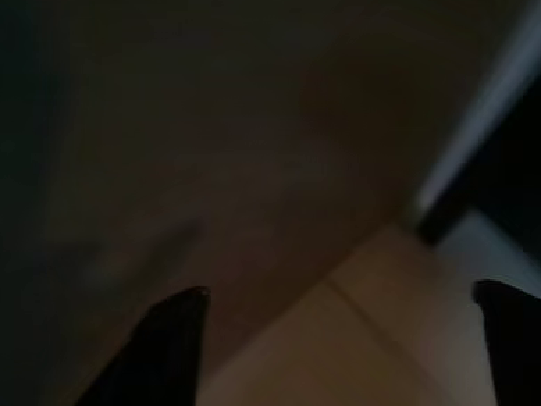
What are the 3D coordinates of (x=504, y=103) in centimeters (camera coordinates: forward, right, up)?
(65.9, 27.5, 11.8)

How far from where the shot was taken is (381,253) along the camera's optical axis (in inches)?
32.81

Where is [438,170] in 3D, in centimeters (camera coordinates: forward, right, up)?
(76.2, 22.8, 4.5)

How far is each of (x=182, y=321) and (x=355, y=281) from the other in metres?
0.732

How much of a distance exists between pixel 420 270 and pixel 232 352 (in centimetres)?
30.3

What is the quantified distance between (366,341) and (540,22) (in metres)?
0.454

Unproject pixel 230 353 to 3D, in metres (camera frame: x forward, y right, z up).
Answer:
(0.724, -0.053, -0.193)

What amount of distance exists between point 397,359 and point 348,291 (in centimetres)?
11.6

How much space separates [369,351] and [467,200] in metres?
0.259

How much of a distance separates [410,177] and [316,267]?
0.165 metres

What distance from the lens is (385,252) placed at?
83.4 centimetres

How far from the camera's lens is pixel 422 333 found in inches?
30.79

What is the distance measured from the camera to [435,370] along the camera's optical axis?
0.770 metres

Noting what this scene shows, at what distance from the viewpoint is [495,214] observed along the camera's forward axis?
0.800m

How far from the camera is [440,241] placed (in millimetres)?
848

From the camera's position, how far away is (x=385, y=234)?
33.69 inches

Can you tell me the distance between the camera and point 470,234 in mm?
847

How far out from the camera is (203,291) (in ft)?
0.371
